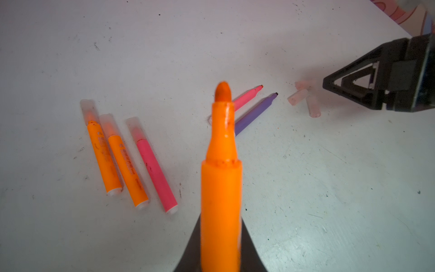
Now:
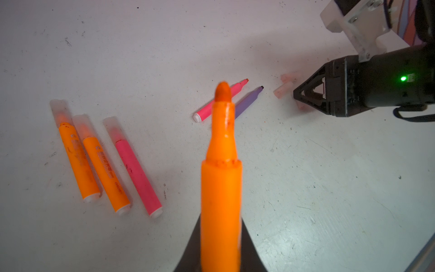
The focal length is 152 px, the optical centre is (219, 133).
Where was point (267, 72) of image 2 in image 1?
[282, 79]
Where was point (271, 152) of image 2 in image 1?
[283, 158]
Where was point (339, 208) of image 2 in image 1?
[352, 219]
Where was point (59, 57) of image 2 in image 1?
[88, 60]
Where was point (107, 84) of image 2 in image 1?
[130, 86]
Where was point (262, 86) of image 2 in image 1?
[277, 93]
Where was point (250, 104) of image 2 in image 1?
[264, 110]
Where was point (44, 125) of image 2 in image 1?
[74, 122]
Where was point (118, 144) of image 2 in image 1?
[139, 143]
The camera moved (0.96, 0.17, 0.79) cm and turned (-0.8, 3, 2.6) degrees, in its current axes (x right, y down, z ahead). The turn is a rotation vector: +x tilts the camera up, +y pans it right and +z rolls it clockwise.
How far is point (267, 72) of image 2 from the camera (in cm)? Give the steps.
Same point in image 1: (282, 79)
Lens distortion: small, but non-square pixels can throw off triangulation
Estimated depth ≈ 30.0 cm
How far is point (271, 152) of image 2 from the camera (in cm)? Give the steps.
Same point in image 1: (283, 158)
Lens distortion: small
With the camera's turn undone = (283, 158) rotated by (0.8, -3, -2.6) degrees = (275, 153)
Disparity in x = 275 − 271 = 4 px, too small to triangulate
Estimated depth ≈ 23.4 cm
